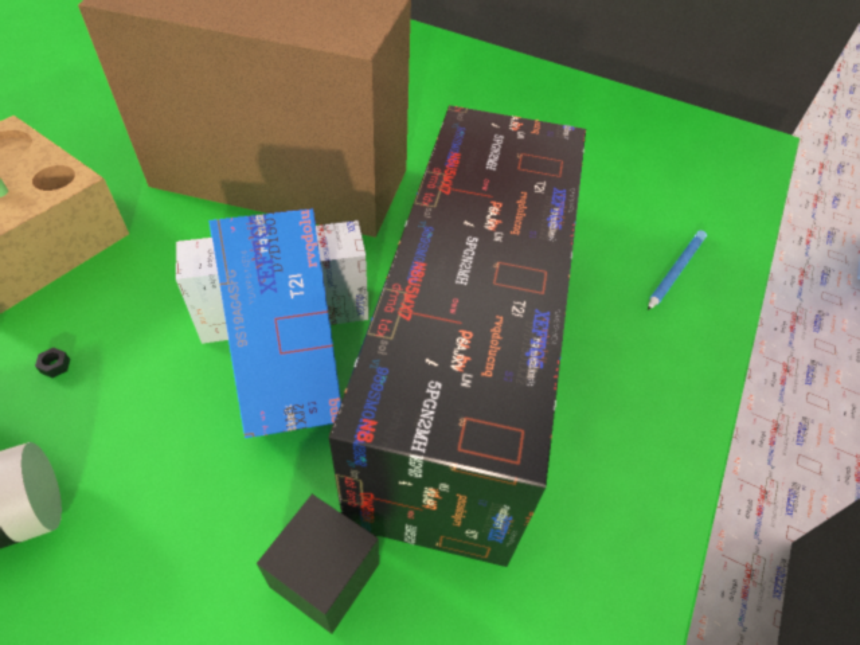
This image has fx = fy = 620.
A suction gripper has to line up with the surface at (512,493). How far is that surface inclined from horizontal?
approximately 90°
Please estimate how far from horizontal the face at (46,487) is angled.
approximately 90°
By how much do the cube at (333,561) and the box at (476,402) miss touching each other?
approximately 0.5 centimetres
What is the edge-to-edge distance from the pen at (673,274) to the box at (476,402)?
approximately 7.3 centimetres
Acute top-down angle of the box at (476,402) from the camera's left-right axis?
approximately 77°
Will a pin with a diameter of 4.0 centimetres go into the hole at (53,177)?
no
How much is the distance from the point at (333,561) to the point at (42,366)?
approximately 23.3 centimetres
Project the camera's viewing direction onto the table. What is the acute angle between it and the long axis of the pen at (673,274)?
approximately 34°
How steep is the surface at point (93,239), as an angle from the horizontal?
approximately 90°
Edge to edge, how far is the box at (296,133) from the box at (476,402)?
approximately 4.3 centimetres
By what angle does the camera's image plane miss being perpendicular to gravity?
approximately 38°
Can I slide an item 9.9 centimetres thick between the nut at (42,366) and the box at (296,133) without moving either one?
yes
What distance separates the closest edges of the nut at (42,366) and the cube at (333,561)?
approximately 19.2 centimetres
